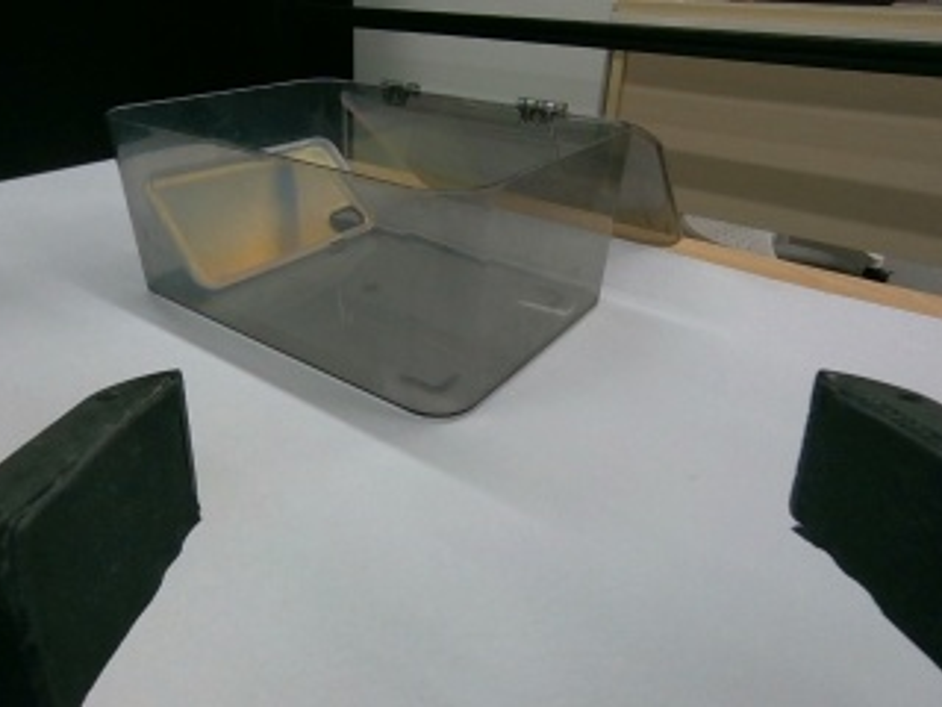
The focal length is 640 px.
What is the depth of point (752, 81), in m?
1.263
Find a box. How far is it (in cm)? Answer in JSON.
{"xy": [372, 222], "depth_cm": 23.8}
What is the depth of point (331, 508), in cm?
22.5
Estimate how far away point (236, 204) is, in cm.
28.2
